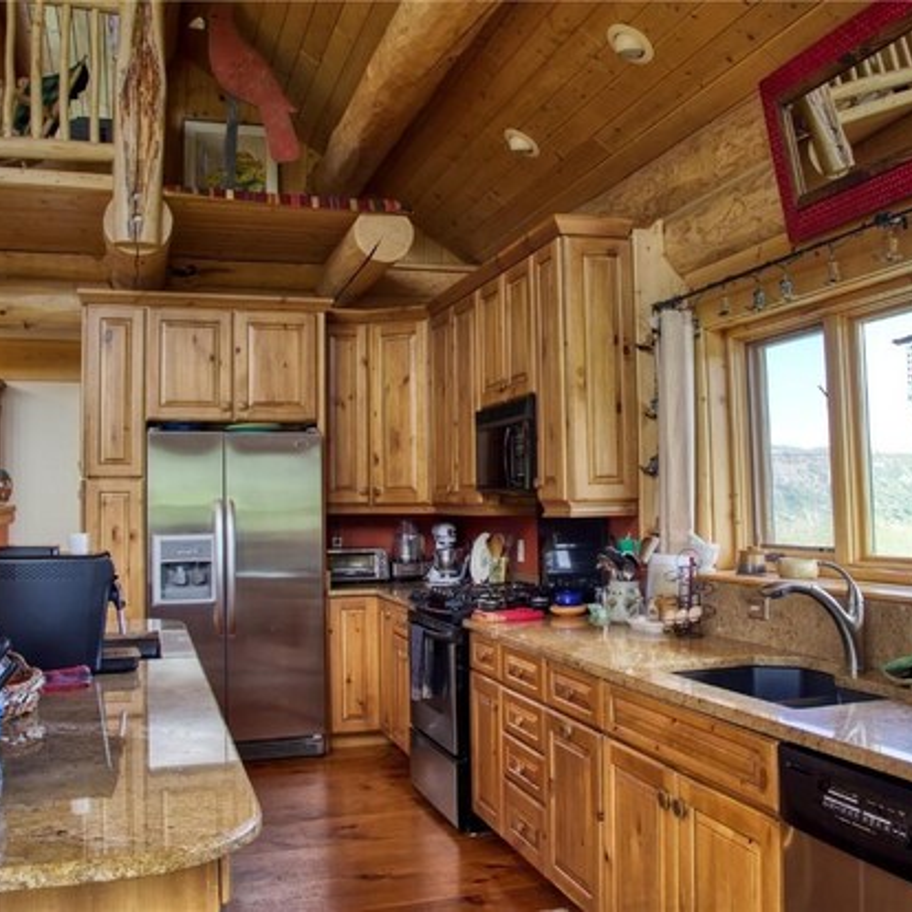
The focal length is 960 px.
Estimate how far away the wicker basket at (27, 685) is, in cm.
194.1
